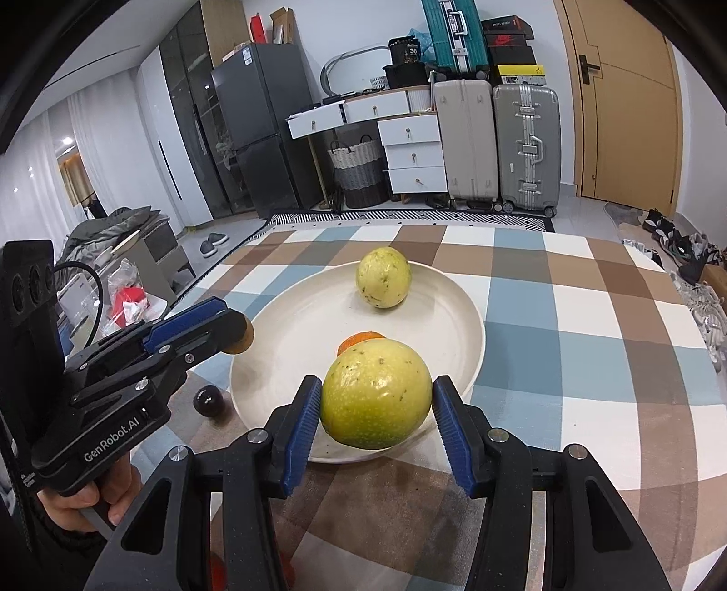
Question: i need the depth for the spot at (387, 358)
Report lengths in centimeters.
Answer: 11.7 cm.

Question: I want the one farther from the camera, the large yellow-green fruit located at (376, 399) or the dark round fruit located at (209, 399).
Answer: The dark round fruit.

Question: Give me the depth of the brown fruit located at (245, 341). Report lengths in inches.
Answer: 7.4 in.

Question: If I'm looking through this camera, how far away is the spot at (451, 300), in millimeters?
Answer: 247 mm.

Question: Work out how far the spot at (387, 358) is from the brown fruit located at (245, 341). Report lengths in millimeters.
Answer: 124 mm.

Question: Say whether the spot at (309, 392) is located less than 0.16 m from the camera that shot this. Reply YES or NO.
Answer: YES.

